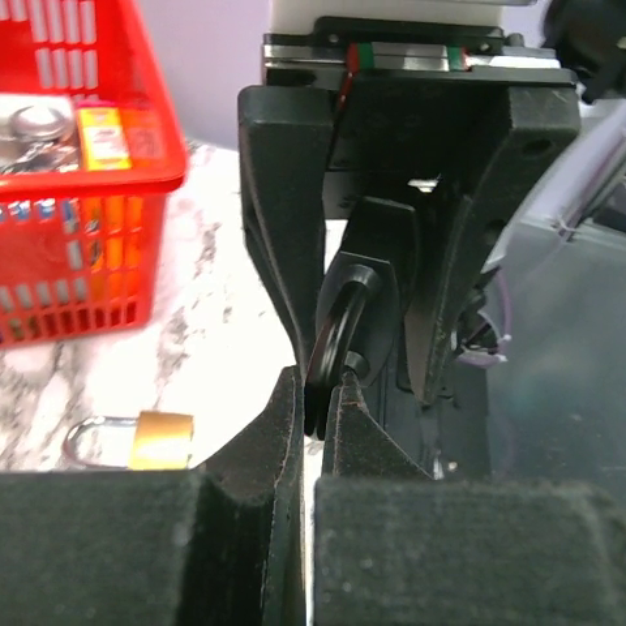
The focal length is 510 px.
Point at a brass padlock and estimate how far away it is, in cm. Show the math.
Position in the image: (163, 436)
Edge pixels: (64, 440), (191, 440)
Apparent span = 191 - 64 = 127 px
True span ≈ 11.4 cm
Distance from the camera = focal length · true span / apparent span = 510 · 11.4 / 127 = 45.8 cm
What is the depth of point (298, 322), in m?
0.173
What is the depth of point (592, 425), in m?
0.626
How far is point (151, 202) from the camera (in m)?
0.390
